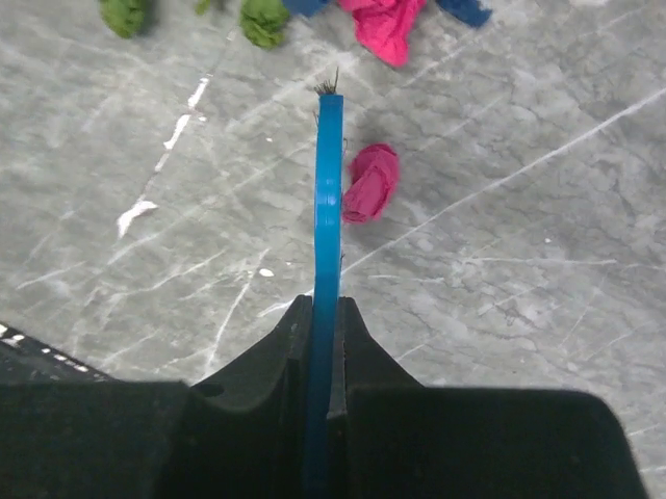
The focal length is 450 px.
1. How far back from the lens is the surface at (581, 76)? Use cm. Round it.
about 23 centimetres
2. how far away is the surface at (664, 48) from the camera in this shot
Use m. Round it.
about 0.22 metres
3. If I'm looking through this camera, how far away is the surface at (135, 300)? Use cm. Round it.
about 29 centimetres
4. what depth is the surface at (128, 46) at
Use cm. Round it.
about 23 centimetres
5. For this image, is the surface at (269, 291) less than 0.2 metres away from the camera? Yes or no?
no
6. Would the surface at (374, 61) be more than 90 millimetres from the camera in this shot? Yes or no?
yes
